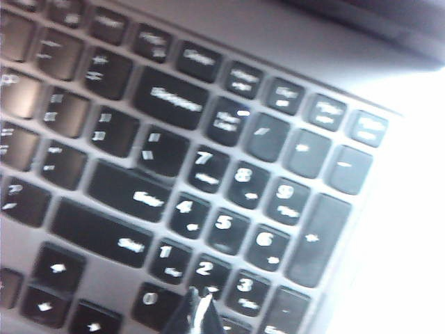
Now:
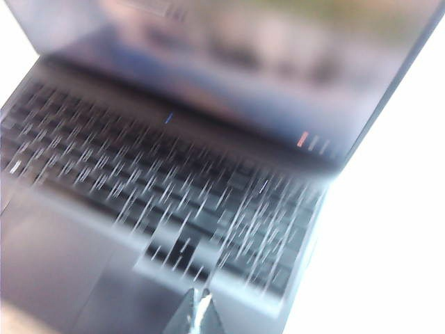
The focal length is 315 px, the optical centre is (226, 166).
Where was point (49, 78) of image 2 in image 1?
out of view
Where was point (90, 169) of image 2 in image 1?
out of view
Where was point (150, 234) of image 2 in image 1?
out of view
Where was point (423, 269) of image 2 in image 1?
out of view
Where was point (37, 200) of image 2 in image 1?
out of view
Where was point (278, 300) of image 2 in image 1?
out of view
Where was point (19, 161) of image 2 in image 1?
out of view
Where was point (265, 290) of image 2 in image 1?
out of view
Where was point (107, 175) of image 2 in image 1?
out of view
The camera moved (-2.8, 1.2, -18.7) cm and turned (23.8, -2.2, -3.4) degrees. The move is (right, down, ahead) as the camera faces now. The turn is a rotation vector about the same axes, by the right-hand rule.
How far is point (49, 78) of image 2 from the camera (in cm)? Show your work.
In image 1: out of view, so can't triangulate
Depth ≈ 35.7 cm
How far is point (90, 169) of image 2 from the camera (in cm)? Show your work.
In image 1: out of view, so can't triangulate
Depth ≈ 31.6 cm
